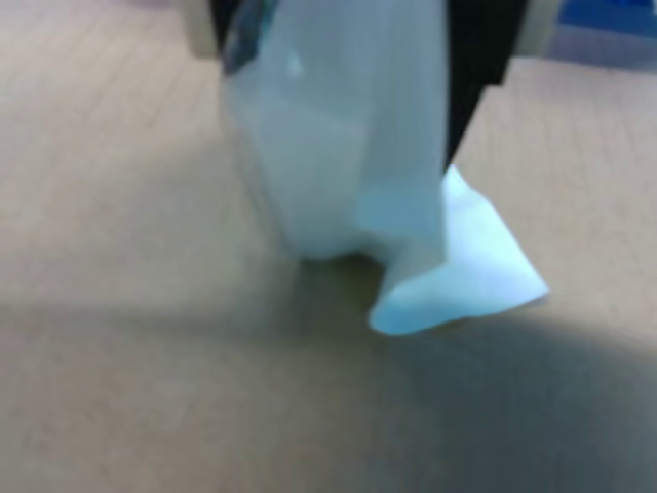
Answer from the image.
### From the camera's viewpoint, is the point at <489, 443> closer in than the point at <536, 148>? Return a boolean.
True

### In this photo, does the point at <473, 471> lie less than 4 cm from the point the shot was taken from? Return a boolean.
False

### please estimate depth for the point at <129, 339>
9.6 cm.

